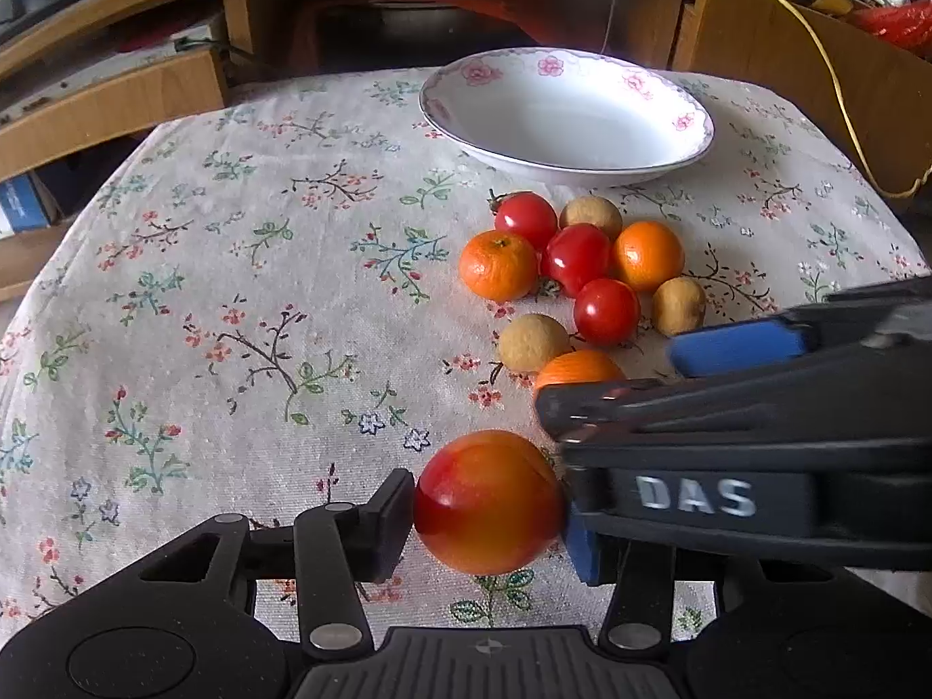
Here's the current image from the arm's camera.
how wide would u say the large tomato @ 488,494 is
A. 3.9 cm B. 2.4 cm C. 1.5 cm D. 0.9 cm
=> A
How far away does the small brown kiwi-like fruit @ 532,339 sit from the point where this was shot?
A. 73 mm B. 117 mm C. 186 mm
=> C
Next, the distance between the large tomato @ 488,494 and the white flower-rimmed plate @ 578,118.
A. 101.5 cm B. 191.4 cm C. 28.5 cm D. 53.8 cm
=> C
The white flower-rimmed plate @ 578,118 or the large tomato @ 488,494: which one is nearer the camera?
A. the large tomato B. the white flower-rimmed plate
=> A
